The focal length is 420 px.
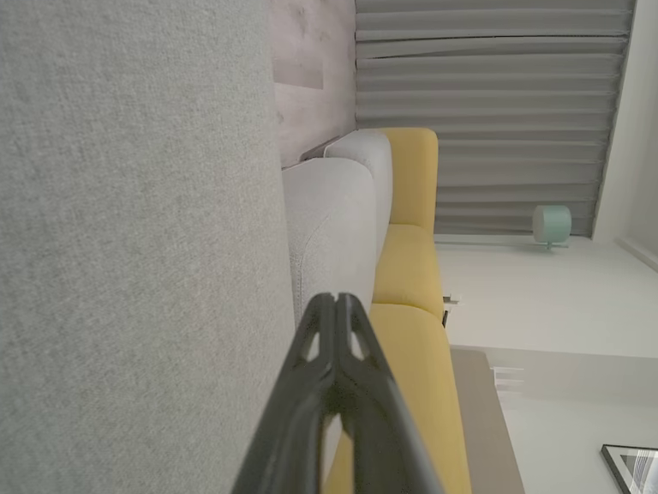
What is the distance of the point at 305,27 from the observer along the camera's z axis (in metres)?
1.88

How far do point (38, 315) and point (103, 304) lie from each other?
0.03 m

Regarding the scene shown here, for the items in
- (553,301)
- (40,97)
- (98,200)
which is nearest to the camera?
(40,97)

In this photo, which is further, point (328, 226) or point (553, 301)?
point (553, 301)

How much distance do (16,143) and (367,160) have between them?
1719 millimetres

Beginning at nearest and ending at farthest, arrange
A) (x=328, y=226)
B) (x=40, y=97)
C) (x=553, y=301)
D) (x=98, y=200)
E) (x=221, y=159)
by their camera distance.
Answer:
(x=40, y=97) < (x=98, y=200) < (x=221, y=159) < (x=328, y=226) < (x=553, y=301)

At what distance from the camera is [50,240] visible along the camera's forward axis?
0.13 m

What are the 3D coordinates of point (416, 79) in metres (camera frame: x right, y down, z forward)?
(0.705, -1.344, 3.420)

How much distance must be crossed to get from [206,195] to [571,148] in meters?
3.82

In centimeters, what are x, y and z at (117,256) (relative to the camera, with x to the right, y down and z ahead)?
(-8.2, 0.3, 16.2)

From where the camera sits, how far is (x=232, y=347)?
262 mm

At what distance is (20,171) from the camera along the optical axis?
12.3 centimetres

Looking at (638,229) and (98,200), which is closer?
(98,200)

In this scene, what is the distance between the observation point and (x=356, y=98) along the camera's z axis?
3538mm

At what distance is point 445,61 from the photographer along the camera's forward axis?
10.992 feet

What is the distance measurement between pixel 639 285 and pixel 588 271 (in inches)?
12.56

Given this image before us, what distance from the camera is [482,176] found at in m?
3.55

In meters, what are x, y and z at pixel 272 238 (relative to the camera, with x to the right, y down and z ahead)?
(-0.048, -0.007, 0.353)

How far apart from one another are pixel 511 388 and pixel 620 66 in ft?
8.88

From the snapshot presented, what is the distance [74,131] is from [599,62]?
3.94 metres

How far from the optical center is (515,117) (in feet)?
11.08

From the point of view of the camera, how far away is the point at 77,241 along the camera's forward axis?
0.470 feet
